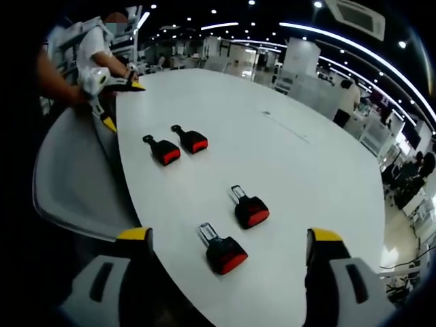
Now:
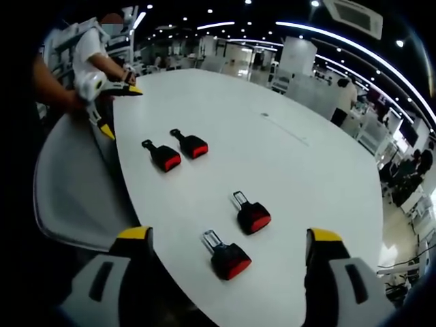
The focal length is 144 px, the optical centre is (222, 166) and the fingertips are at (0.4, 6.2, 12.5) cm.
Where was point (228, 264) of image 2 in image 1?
[223, 258]
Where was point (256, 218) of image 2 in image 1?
[253, 212]
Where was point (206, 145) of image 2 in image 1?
[206, 140]
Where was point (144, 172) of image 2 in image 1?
[144, 166]
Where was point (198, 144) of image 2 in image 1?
[198, 139]
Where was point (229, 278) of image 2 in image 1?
[224, 273]
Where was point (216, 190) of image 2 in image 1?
[214, 185]
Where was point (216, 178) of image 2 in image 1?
[215, 173]
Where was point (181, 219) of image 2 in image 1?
[178, 212]
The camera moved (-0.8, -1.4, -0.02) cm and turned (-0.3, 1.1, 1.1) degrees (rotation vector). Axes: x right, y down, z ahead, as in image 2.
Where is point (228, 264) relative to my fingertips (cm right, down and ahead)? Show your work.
Match in image 1: (223, 258)
Lens distortion: too large to triangulate
Depth by eye ≈ 17.2 cm
Right of the camera ≈ 0.8 cm
Down from the camera ≈ 14.0 cm
From the fingertips = (right, down, depth) - fingertips = (0.8, 14.0, 17.2) - (0.4, 6.2, 12.5) = (0.4, 7.8, 4.7) cm
Between the fingers? no
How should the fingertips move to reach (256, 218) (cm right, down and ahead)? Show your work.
Match in image 1: (253, 212)
Lens distortion: small
With the camera's turn undone = (253, 212) rotated by (0.3, -1.1, -1.1) degrees = (251, 210)
Disparity in y = 210 - 218 = -8 px, too small to triangulate
Depth by eye ≈ 23.1 cm
Right of the camera ≈ 5.8 cm
Down from the camera ≈ 8.8 cm
From the fingertips = (right, down, depth) - fingertips = (5.8, 8.8, 23.1) - (0.4, 6.2, 12.5) = (5.4, 2.6, 10.6) cm
Between the fingers? no
